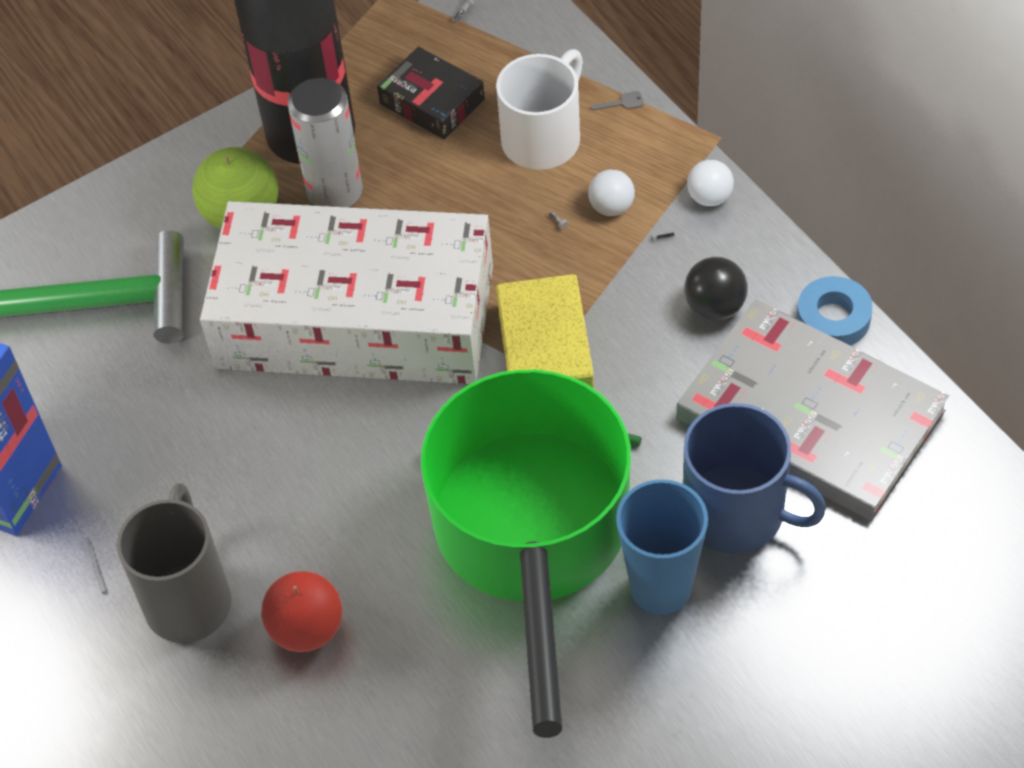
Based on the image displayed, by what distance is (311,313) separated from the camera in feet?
5.84

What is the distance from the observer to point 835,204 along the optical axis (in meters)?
2.37

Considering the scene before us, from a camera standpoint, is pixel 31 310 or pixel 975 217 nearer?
pixel 31 310

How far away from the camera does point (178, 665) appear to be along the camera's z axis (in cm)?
168.3

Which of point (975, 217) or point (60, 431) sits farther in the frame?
point (975, 217)

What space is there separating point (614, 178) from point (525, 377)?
26.5 cm

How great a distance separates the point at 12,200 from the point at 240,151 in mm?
999

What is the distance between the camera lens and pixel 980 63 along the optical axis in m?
1.98

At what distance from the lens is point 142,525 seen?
1658 mm

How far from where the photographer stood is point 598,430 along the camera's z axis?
1.74 meters

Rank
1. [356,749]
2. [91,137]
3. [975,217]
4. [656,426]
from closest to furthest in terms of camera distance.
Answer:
1. [356,749]
2. [656,426]
3. [975,217]
4. [91,137]

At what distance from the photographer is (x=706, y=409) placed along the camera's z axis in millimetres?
1767

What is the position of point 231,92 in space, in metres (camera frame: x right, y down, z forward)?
(-0.393, -0.408, 2.891)

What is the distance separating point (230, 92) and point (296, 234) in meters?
1.11

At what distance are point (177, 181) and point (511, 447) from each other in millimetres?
449

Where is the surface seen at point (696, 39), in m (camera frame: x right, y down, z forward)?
(0.259, -0.484, 2.902)

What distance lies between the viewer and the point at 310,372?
1.83m

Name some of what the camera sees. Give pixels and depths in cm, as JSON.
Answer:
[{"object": "ball", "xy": [715, 288], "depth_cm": 180.5}]
